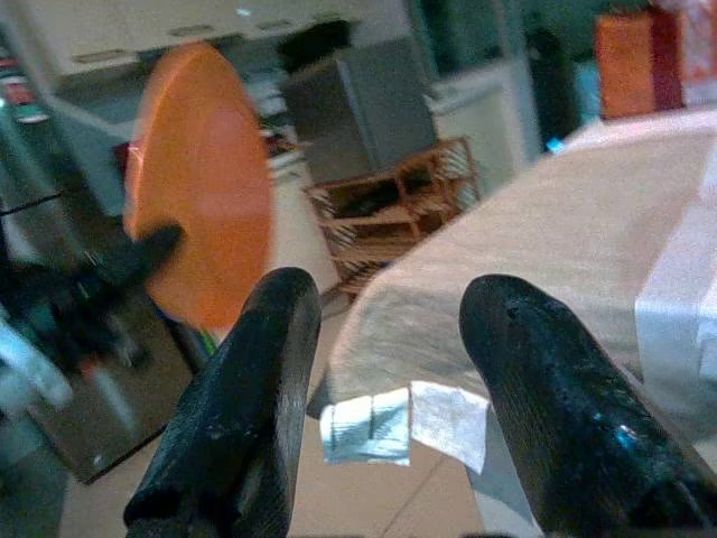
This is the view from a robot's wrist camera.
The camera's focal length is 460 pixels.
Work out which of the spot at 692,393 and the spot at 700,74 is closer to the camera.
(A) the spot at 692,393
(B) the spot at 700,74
(A) the spot at 692,393

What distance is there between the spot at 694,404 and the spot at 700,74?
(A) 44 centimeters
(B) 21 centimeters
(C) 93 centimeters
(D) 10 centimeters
(A) 44 centimeters

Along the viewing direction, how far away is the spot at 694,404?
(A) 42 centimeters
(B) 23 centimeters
(B) 23 centimeters

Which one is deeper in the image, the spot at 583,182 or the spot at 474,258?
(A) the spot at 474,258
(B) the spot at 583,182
(B) the spot at 583,182

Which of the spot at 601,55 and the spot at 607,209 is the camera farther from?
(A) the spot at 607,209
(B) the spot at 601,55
(B) the spot at 601,55

